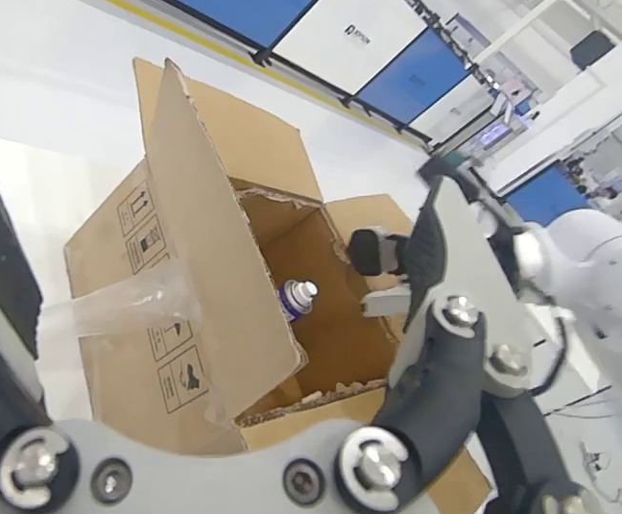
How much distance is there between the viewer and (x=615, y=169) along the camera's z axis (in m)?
6.443

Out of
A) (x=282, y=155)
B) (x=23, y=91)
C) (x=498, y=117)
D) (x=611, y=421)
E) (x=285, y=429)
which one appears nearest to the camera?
(x=285, y=429)

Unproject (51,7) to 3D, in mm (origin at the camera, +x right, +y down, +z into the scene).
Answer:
(-1121, -1082, 1674)

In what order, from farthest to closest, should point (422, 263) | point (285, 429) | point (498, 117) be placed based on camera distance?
point (498, 117) → point (285, 429) → point (422, 263)

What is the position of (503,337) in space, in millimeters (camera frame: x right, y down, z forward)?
(34, 14, 97)

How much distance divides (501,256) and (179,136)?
1.044 ft

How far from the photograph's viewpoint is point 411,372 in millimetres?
89

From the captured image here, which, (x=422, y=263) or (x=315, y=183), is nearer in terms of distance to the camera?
(x=422, y=263)

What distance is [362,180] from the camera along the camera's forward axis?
131.38 inches

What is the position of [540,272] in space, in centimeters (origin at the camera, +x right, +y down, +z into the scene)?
(20.6, 1.1, 47.7)

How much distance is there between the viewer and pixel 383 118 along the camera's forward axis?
455.7cm

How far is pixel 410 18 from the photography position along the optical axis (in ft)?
11.568

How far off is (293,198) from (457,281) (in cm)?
49.2

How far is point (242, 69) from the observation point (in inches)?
112.62

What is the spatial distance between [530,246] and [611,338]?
11.3 centimetres

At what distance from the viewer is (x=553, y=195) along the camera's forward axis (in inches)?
212.58

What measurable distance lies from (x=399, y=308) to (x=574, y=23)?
668.1 centimetres

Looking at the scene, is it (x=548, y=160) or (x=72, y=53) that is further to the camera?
(x=548, y=160)

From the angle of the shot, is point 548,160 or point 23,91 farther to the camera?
point 548,160

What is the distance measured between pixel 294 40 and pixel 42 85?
84.72 inches

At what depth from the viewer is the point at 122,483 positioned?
0.063 m

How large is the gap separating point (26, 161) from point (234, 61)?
2.638 meters

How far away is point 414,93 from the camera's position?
4377mm
